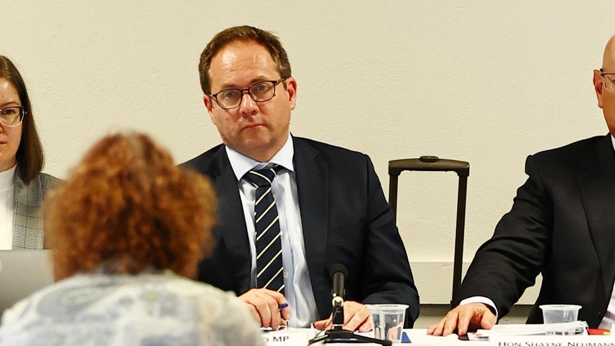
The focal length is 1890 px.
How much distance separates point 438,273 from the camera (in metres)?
7.49

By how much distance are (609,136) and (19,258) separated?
226 centimetres

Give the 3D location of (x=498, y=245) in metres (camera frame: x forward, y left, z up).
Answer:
(5.73, -0.58, -0.22)

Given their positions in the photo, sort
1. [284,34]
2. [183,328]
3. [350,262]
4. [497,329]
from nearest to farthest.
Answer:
[183,328]
[497,329]
[350,262]
[284,34]

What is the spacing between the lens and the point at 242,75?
561 cm

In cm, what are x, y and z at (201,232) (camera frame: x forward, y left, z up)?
(293, 16, -9)

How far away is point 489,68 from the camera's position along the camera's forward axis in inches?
294

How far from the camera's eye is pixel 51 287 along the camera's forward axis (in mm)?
2794

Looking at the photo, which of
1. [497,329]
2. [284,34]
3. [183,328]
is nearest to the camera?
[183,328]

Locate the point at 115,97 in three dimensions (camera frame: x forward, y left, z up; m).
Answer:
(7.49, 0.76, 0.30)

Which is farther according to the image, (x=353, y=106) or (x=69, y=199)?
(x=353, y=106)

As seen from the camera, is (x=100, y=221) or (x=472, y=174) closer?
(x=100, y=221)

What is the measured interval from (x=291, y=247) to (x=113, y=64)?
2.20m

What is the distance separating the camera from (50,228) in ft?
9.54

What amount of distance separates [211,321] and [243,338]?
81 millimetres

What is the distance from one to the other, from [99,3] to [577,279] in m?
2.68

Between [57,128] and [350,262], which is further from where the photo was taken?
[57,128]

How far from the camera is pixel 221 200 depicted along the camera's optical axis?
18.1 ft

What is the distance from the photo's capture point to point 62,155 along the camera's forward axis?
7529 mm

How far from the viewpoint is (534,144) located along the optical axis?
295 inches

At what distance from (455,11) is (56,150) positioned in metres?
1.67

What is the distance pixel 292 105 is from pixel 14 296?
1.76 m

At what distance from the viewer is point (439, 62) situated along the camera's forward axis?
24.5 feet
